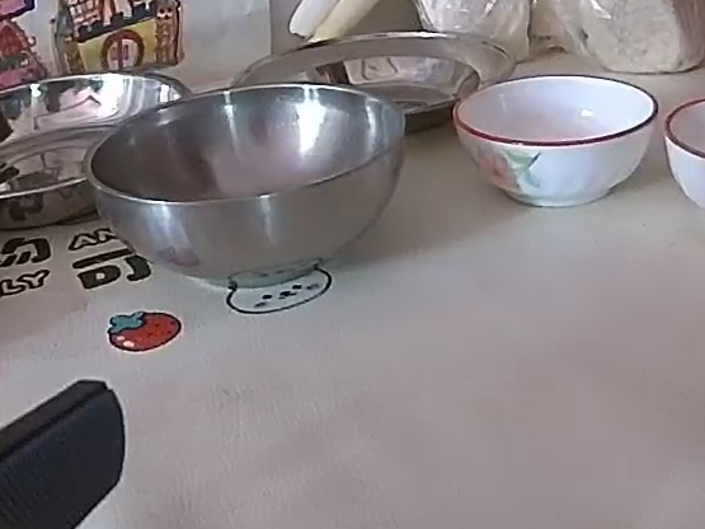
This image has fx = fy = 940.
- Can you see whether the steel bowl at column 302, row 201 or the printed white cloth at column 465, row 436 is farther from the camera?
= steel bowl
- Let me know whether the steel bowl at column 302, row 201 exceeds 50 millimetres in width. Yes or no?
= yes
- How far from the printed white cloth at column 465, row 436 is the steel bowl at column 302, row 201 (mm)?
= 101
